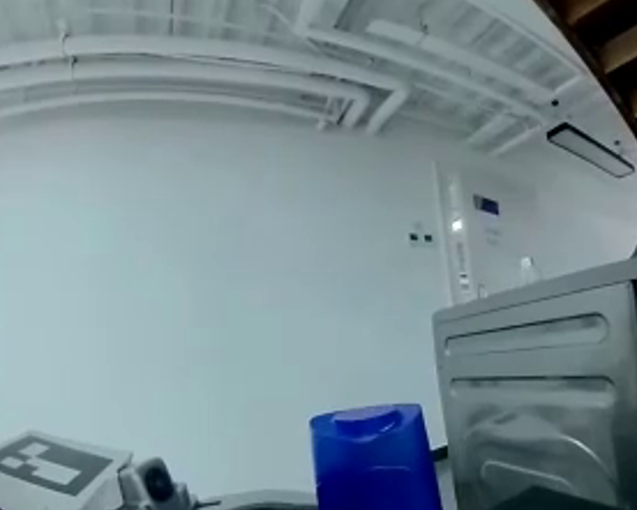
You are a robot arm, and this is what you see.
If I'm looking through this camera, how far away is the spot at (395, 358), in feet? In camera coordinates, the spot at (395, 358) has a depth of 6.7 feet.
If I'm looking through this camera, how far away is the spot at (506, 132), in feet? In camera coordinates, the spot at (506, 132) has a depth of 8.3 feet.
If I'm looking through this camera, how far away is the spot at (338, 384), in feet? In camera coordinates, the spot at (338, 384) has a depth of 6.3 feet.
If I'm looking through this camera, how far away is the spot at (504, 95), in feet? In camera coordinates, the spot at (504, 95) has a depth of 6.6 feet.
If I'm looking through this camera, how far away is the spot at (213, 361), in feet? In camera coordinates, the spot at (213, 361) has a depth of 6.1 feet.
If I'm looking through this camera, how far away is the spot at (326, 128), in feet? In camera coordinates, the spot at (326, 128) has a depth of 7.8 feet.
